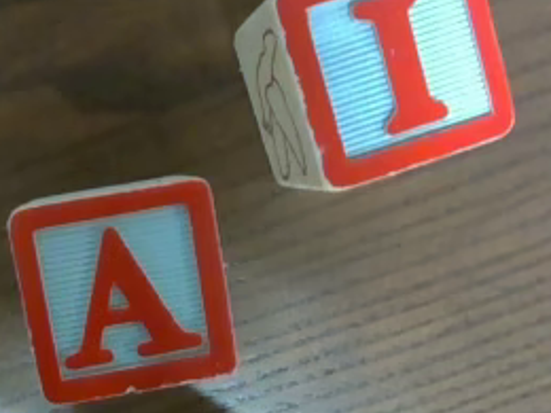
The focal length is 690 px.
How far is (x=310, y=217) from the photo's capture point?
0.14 m

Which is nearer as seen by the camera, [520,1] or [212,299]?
[212,299]

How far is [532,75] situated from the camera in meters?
0.14

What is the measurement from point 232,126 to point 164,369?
0.05 metres

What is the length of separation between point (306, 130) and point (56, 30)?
5.1 cm

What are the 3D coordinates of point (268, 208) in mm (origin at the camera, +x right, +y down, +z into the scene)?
(-2, 1, 133)

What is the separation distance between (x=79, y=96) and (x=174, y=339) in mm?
51

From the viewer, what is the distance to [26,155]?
121 mm

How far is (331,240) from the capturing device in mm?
136

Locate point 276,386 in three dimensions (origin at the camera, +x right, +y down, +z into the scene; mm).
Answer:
(0, 35, 135)

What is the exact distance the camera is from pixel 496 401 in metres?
0.15

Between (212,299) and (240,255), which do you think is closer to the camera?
(212,299)

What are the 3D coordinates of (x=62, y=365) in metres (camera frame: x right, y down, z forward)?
(-0.031, 0.023, 0.095)

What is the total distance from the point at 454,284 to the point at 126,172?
0.222 feet

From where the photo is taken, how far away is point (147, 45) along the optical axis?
0.413 ft

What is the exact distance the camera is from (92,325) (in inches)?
3.78

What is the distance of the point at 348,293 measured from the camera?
0.14 meters

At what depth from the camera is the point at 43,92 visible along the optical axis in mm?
121

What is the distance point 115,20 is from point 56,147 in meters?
0.03

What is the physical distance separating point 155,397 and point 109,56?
0.07 metres
